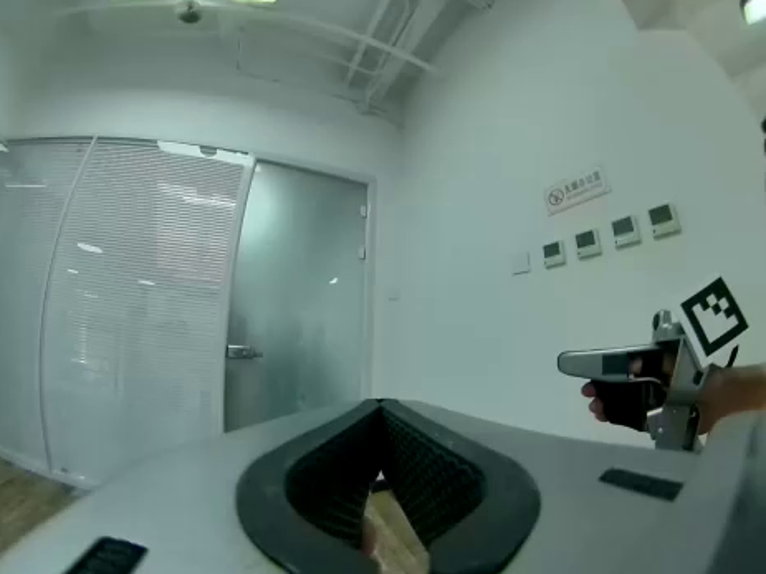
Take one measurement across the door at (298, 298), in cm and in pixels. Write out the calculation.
Real span: about 87.9 cm
Edges: (231, 294), (366, 302)
Apparent span = sqrt((366 - 231)^2 + (302 - 294)^2) = 135 px
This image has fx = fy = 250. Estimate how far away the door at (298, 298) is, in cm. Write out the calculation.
Depth = focal length * real span / apparent span = 250 * 87.9 / 135 = 162.8 cm
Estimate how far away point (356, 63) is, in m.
1.719
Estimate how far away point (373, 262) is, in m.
1.784
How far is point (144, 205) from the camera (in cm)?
116.5
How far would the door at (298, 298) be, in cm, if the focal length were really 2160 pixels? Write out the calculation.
Depth = focal length * real span / apparent span = 2160 * 87.9 / 135 = 1406.4 cm
